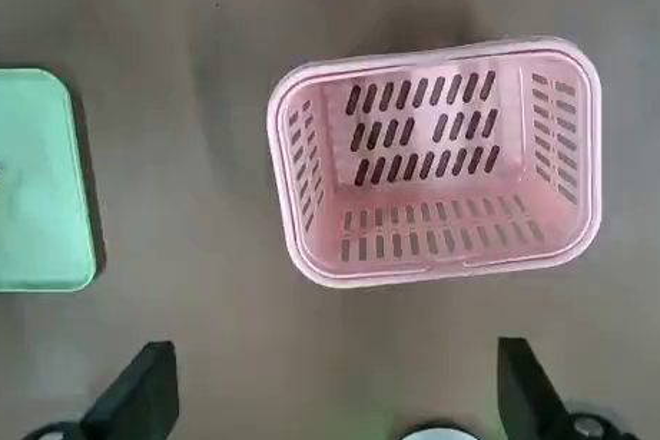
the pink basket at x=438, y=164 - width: 19.2 cm
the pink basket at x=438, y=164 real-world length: 27.1 cm
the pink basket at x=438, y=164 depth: 62.1 cm
